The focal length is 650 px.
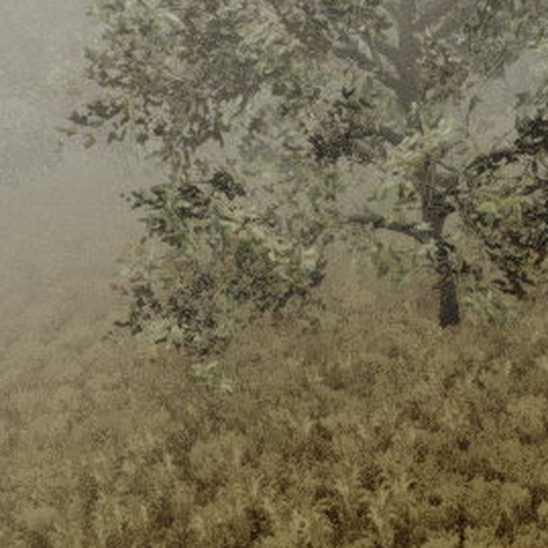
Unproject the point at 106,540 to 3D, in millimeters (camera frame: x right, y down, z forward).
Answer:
(-1946, 3300, 8578)

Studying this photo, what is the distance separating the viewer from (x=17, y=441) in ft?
40.2

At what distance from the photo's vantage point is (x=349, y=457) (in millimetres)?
8572

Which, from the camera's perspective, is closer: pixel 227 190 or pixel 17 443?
pixel 227 190

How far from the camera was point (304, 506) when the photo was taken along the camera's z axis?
302 inches

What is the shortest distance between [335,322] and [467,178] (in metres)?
5.72

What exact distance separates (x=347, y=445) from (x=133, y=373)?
534cm

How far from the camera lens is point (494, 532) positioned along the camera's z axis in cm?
695

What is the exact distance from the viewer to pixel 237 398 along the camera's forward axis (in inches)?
405

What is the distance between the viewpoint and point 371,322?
12.9 m

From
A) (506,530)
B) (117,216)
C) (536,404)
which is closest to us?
(506,530)

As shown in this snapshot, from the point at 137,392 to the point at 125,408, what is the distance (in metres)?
1.58

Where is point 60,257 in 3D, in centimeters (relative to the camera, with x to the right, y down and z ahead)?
(-631, -47, 2202)

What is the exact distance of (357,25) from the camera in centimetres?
1056

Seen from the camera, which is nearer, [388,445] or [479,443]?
[479,443]

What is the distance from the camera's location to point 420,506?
7.43 meters

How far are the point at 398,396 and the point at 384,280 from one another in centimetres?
498

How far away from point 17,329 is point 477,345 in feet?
38.1

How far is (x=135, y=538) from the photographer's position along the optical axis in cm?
836

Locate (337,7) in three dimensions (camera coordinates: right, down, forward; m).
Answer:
(0.82, -3.22, 7.93)

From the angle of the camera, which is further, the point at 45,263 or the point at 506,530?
the point at 45,263

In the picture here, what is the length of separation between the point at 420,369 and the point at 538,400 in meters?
2.19

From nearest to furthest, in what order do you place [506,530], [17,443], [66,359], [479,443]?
1. [506,530]
2. [479,443]
3. [17,443]
4. [66,359]
